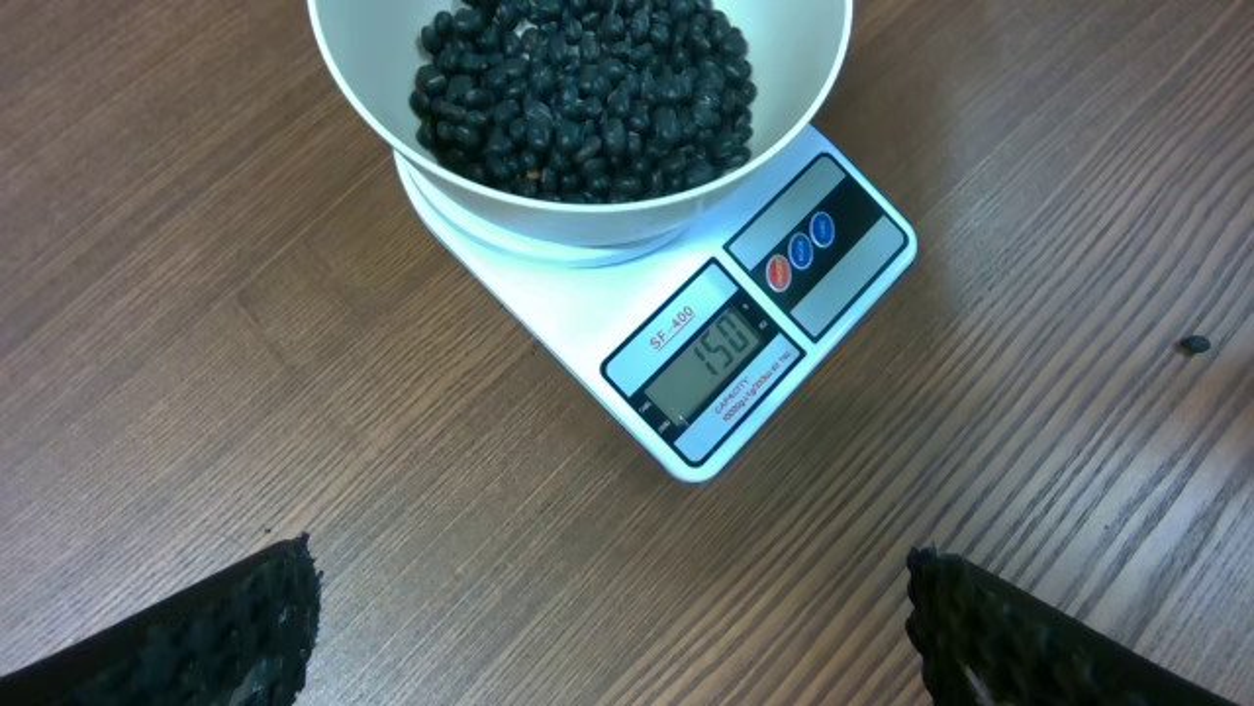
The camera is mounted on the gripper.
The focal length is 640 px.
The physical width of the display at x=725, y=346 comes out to 0.02 m.
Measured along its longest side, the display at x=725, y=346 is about 0.05 m.
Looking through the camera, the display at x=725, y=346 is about 0.26 m away.
